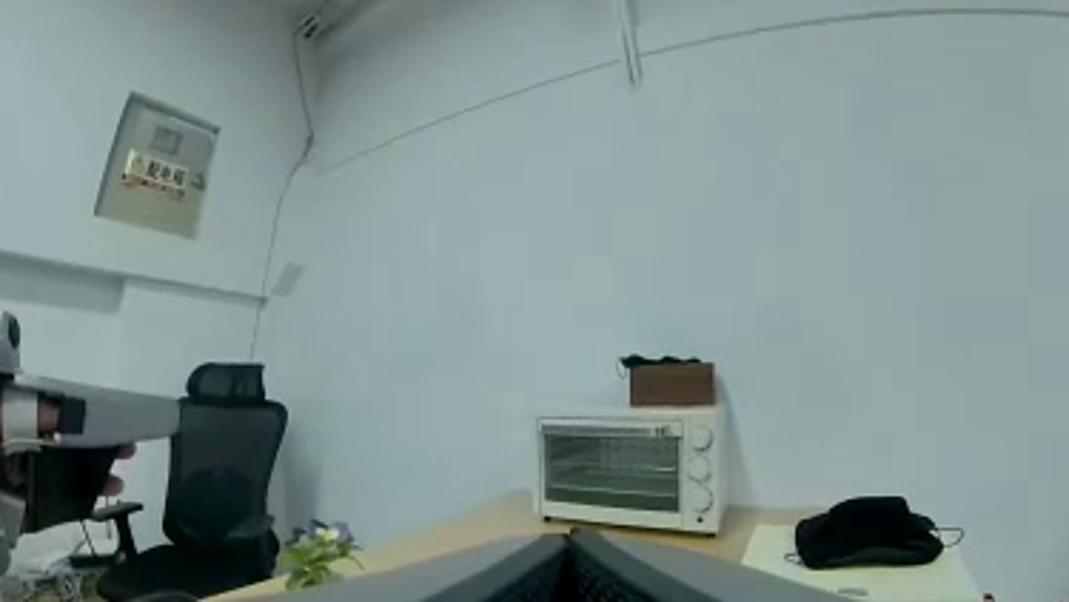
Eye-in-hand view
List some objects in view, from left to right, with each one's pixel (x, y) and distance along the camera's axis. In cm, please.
1. green plant: [309, 560], 46.0 cm
2. white toaster oven: [634, 466], 88.2 cm
3. brown box: [651, 383], 98.3 cm

